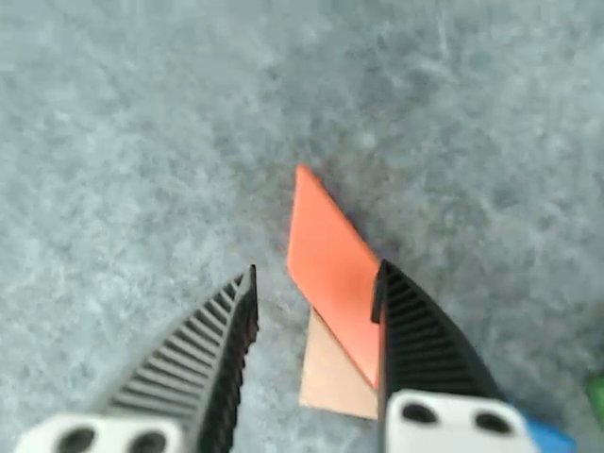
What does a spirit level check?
Whether a surface is level or plumb

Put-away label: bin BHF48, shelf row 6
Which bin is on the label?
BHF48

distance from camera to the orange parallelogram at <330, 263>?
around 13.7 centimeters

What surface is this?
A mottled grey surface

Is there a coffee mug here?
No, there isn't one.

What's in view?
An orange parallelogram, a tan piece, partly seen blue and green pieces, and two ridged black gripper fingers.

